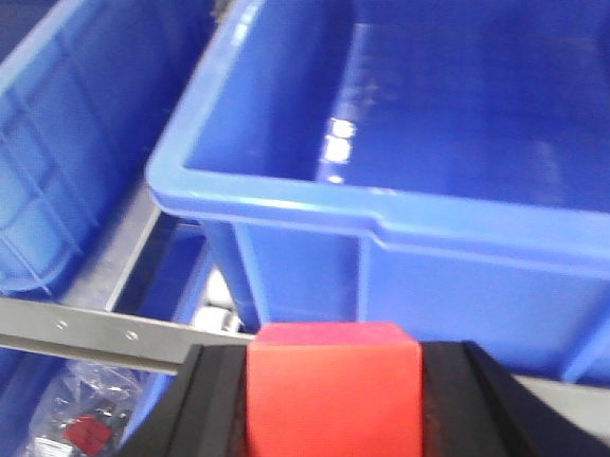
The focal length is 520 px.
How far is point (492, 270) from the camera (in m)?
0.270
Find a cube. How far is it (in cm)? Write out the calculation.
Location: (333, 424)
Edges: (246, 415), (422, 415)
Apparent span = 422 - 246 = 176 px
Real span ~ 3.3 cm
Depth = focal length * real span / apparent span = 520 * 3.3 / 176 = 9.8 cm
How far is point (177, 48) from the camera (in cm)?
54.7
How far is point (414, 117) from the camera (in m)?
0.546
